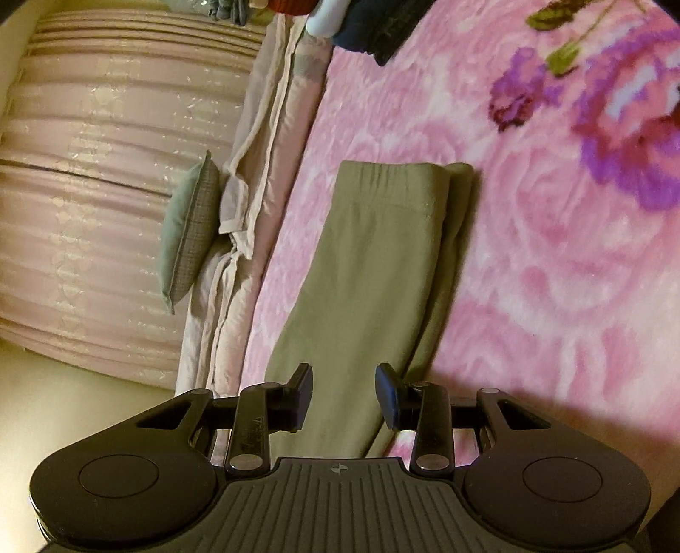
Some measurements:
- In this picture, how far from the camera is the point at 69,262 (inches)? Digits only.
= 61
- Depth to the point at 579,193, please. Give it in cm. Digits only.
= 9
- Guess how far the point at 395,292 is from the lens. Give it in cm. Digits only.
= 18
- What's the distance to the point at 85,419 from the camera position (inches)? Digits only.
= 60
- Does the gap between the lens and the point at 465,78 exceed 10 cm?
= yep
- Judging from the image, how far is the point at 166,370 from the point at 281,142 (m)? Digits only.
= 1.97
